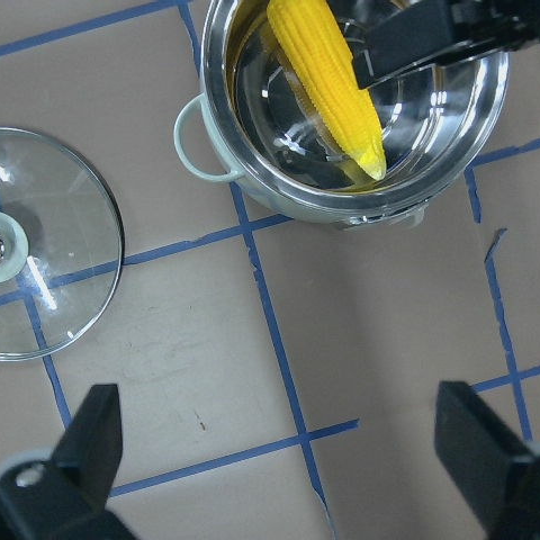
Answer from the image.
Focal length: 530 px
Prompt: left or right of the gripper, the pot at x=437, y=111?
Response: right

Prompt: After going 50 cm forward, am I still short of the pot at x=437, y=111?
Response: no

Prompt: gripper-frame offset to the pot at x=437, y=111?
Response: right by 15.5 cm, up by 11.0 cm and forward by 33.7 cm

